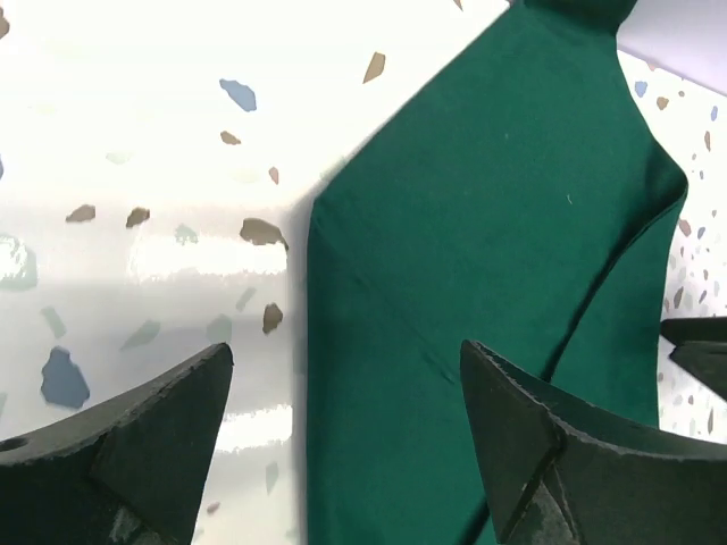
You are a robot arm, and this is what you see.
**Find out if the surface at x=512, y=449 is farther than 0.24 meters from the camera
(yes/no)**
no

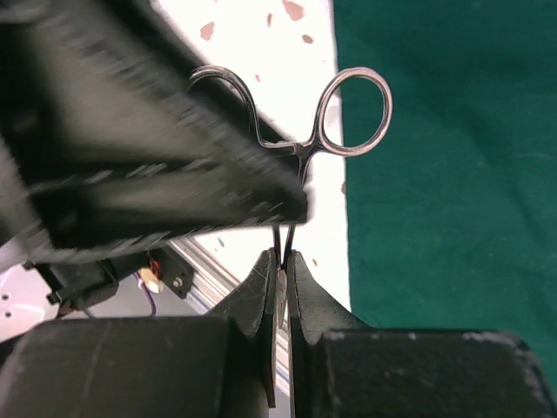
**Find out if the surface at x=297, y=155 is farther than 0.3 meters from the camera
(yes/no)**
no

